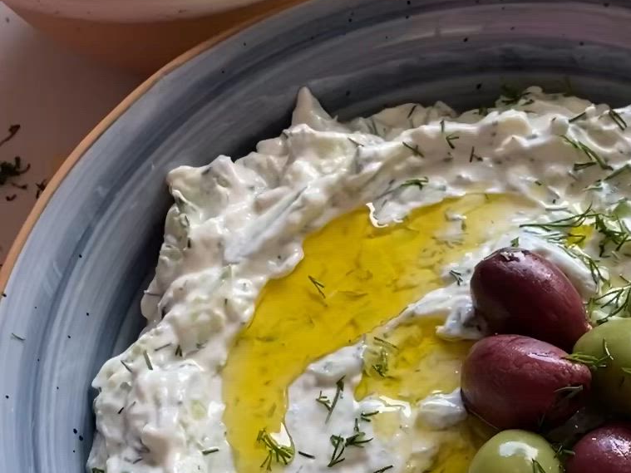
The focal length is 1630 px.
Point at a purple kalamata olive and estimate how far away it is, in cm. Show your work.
Location: (523, 382)
Edge pixels: (462, 374), (589, 390)
Apparent size = sqrt((589 - 462)^2 + (390 - 374)^2) = 128 px
Actual size ≈ 2.2 cm
Depth = focal length * actual size / apparent size = 1630 * 2.2 / 128 = 28.0 cm
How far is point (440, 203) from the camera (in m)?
0.32
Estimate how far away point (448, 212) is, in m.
0.32
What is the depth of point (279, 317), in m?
0.31
